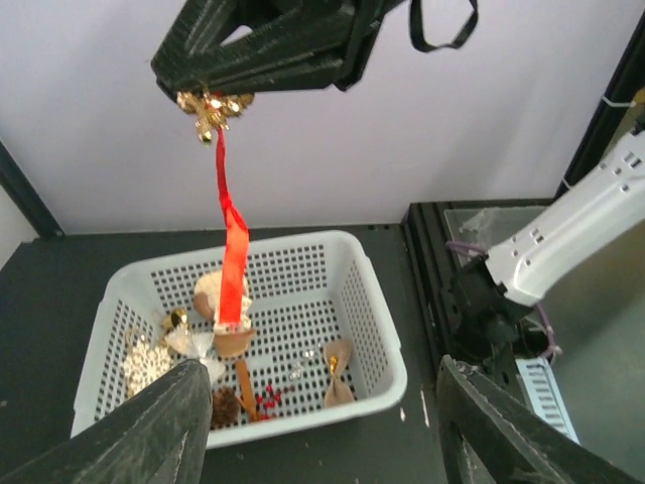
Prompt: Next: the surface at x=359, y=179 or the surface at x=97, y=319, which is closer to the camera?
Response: That's the surface at x=97, y=319.

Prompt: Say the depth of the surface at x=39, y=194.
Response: It's about 29.5 in away.

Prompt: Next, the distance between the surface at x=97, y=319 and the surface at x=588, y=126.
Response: I'd say 31.5 in.

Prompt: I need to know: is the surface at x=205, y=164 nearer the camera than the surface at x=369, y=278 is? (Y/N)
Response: N.

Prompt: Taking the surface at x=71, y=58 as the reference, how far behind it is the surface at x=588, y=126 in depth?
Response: 3.4 in more distance.

